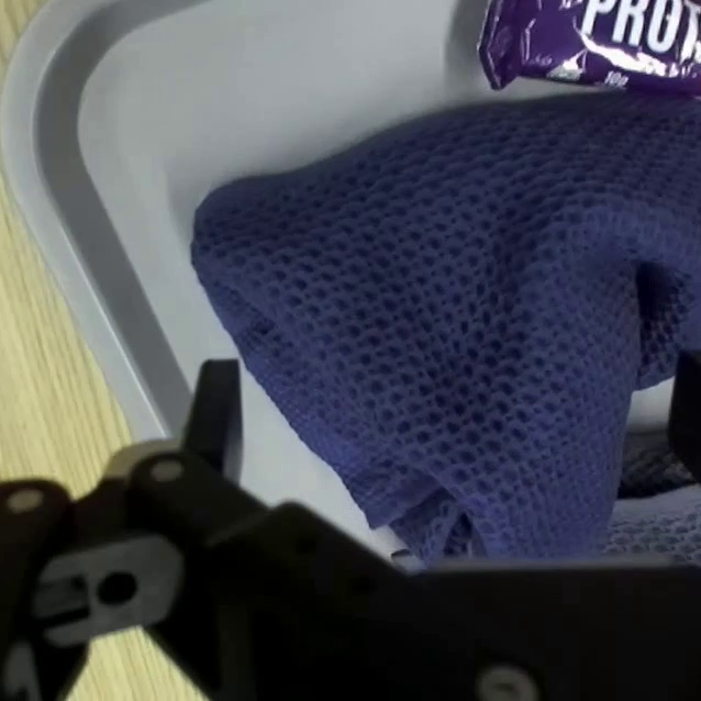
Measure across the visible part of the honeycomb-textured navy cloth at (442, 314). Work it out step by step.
Actual size: about 14.4 cm
Edge pixels: (334, 468), (599, 93)
Size in pixels = sqrt((599 - 334)^2 + (468 - 93)^2) = 459 px
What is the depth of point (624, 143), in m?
0.227
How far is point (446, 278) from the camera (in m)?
0.223
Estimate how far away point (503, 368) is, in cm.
21.5
